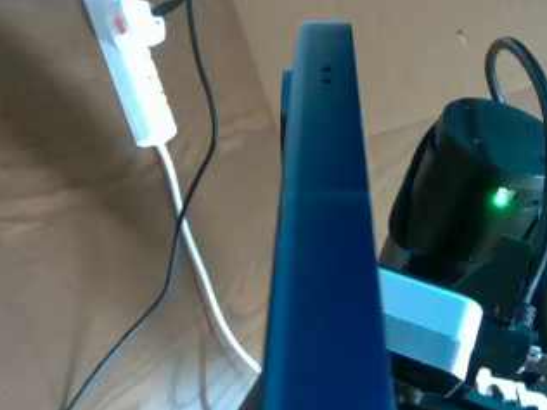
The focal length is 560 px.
Where along the depth axis is point (x=73, y=317), counting from the camera? Measure in cm.
47
Could you check if point (x=487, y=184) is closer to the camera than 40 cm?
Yes.
So which is further, point (x=118, y=390) or point (x=231, y=395)?
point (x=231, y=395)
Which is nearer in depth, point (x=412, y=403) or point (x=142, y=397)?
point (x=412, y=403)
Depth of point (x=421, y=339) from the viewer? Measure in cm.
16
